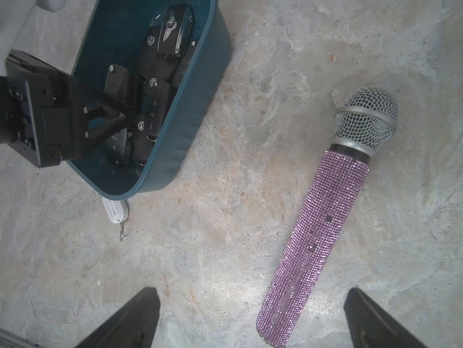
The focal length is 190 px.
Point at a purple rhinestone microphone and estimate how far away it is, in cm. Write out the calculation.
Location: (367, 115)
Endpoints: (258, 331), (381, 89)
Span in the image = sqrt((381 - 258)^2 + (331 - 89)^2) = 271 px
Real span ≈ 23.8 cm
Distance from the camera = focal length * real span / span in the image = 190 * 23.8 / 271 = 16.7 cm
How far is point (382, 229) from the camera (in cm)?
19.3
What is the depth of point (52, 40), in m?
0.379
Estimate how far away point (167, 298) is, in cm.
27.7
